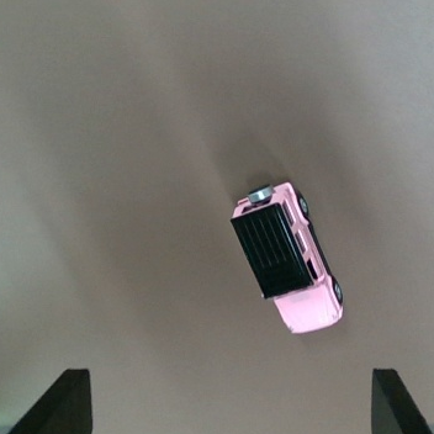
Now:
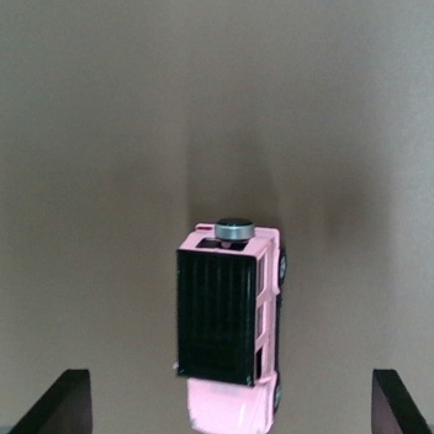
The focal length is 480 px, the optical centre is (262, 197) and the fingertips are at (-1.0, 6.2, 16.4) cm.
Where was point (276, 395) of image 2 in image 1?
[337, 290]
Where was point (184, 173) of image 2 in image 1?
[215, 174]
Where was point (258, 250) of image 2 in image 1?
[279, 198]
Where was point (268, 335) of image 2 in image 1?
[311, 250]
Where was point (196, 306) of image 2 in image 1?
[257, 249]
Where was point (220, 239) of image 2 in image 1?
[254, 203]
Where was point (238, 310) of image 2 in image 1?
[282, 240]
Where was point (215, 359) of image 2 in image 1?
[281, 276]
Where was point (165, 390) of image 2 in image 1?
[265, 317]
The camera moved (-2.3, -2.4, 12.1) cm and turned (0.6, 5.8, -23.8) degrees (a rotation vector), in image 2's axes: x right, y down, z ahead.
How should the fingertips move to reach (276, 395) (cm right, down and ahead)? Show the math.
Match in image 1: (337, 290)
Lens distortion: small
With the camera's turn undone = (337, 290) rotated by (-0.6, -5.8, 23.8) degrees = (245, 307)
Parallax in y = 307 - 395 = -88 px
Pixels from centre = 307 - 197 = 110 px
Depth = (focal length * move down - pixels from centre * move ahead) / parallax = (480 * (-2.4) - 110 * 12.1) / (-88) = (-1152 - 1331) / (-88) = -2483 / (-88) = 28.2 cm
Right of the camera = (x - centre x) * depth / focal length = (276 - 262) * 28.2 / 480 = 0.8 cm
Down from the camera = (y - centre y) * depth / focal length = (395 - 197) * 28.2 / 480 = 11.6 cm
Offset = (right, down, depth) - fingertips = (0.8, 11.6, 28.2) - (-1.0, 6.2, 16.4) = (1.8, 5.4, 11.8) cm
Between the fingers? no
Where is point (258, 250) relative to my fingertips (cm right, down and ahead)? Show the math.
Match in image 1: (279, 198)
Lens distortion: small
With the camera's turn undone = (279, 198) rotated by (-0.6, -5.8, 23.8) degrees = (229, 200)
Parallax in y = 200 - 250 = -50 px
Pixels from centre = 200 - 197 = 3 px
Depth = (focal length * move down - pixels from centre * move ahead) / parallax = (480 * (-2.4) - 3 * 12.1) / (-50) = (-1152 - 36.3) / (-50) = -1188.3 / (-50) = 23.8 cm
Right of the camera = (x - centre x) * depth / focal length = (258 - 262) * 23.8 / 480 = -0.2 cm
Down from the camera = (y - centre y) * depth / focal length = (250 - 197) * 23.8 / 480 = 2.6 cm
Offset = (right, down, depth) - fingertips = (-0.2, 2.6, 23.8) - (-1.0, 6.2, 16.4) = (0.8, -3.6, 7.4) cm
Between the fingers? no
